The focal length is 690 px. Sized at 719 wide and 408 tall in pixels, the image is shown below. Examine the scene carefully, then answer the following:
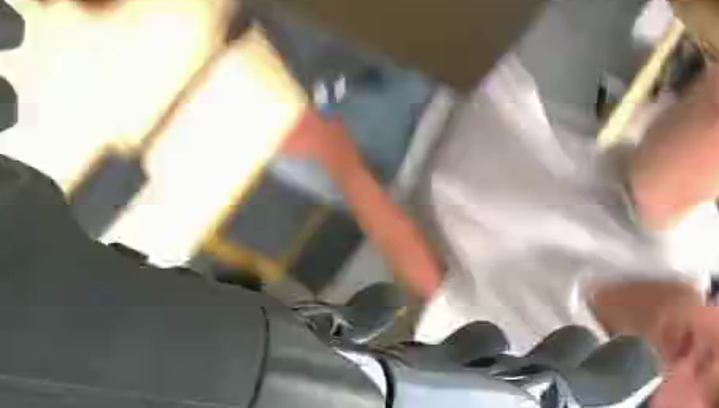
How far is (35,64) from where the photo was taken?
1.561 feet

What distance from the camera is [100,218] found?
600 millimetres

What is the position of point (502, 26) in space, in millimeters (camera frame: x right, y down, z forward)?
(81, -101, 379)

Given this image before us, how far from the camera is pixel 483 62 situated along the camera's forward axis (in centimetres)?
37.5

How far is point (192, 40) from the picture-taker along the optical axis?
565mm

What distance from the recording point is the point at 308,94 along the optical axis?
2.415 feet

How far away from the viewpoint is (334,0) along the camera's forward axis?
44.3 centimetres

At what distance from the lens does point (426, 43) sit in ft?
1.304

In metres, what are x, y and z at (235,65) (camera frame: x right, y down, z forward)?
(-0.105, -0.122, 0.622)

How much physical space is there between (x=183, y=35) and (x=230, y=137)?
141mm

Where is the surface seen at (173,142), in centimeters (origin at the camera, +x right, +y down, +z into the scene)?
(-15.5, -5.4, 62.1)

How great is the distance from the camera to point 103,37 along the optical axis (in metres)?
0.503

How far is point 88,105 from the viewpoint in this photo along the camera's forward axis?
0.528 m
